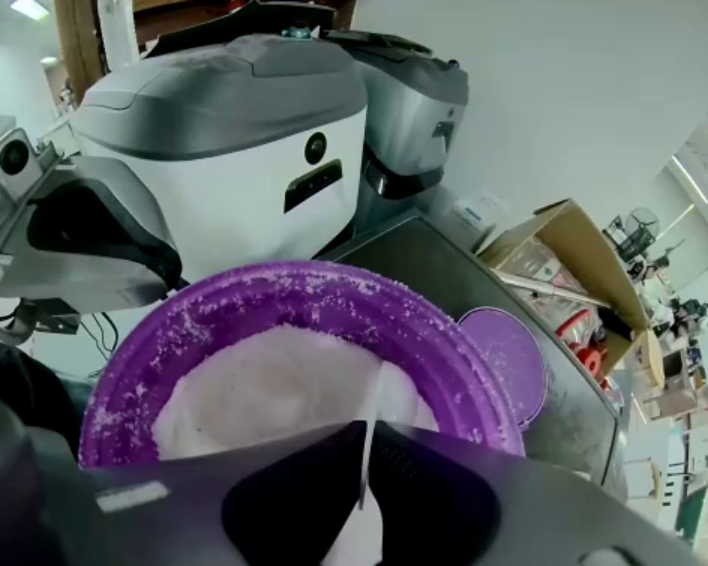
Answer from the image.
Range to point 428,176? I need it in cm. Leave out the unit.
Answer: 92.5
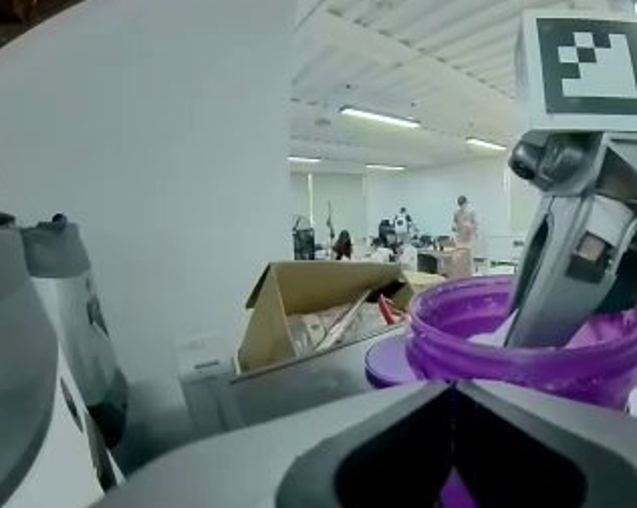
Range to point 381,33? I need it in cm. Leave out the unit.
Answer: 215.8
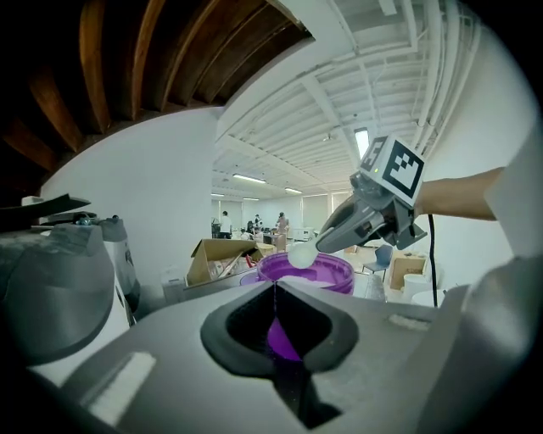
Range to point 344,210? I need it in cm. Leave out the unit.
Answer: 19.9
